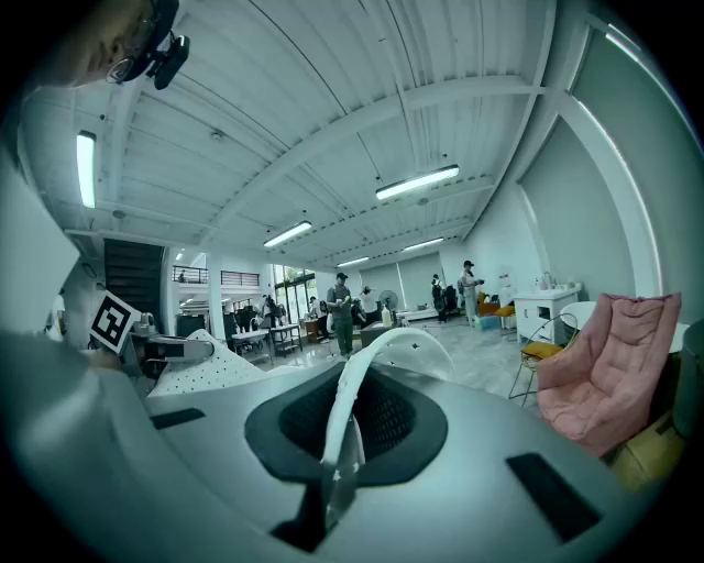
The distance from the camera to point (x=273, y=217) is 2.96 m.
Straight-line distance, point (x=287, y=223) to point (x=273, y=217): 0.40 m.
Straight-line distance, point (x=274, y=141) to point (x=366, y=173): 1.32 m.
